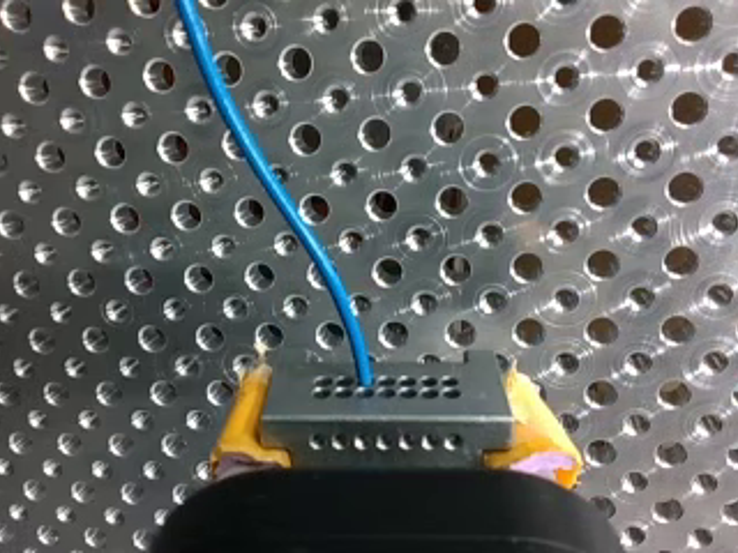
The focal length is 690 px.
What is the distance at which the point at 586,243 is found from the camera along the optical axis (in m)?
0.19

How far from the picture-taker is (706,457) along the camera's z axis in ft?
0.67

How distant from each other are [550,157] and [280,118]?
2.95 inches

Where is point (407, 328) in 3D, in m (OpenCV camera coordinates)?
(0.012, 0.016, 0.209)

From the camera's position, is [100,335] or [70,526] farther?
[70,526]

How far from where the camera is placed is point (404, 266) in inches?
8.00

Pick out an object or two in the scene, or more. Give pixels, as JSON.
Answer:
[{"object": "blue cable", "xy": [289, 210]}, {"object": "connector", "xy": [386, 404]}]

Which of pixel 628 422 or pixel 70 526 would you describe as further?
pixel 70 526

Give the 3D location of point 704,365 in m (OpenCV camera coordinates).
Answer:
(0.095, 0.025, 0.196)

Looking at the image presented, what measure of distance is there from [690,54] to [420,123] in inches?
2.70

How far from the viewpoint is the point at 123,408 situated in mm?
238

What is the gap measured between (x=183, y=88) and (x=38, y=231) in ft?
0.23

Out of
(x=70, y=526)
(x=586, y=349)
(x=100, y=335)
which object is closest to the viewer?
(x=586, y=349)

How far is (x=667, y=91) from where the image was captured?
17.6cm

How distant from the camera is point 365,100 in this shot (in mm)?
190

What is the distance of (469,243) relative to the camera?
197 millimetres

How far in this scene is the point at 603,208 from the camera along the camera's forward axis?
18.8 centimetres

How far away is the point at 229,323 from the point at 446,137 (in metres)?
0.09
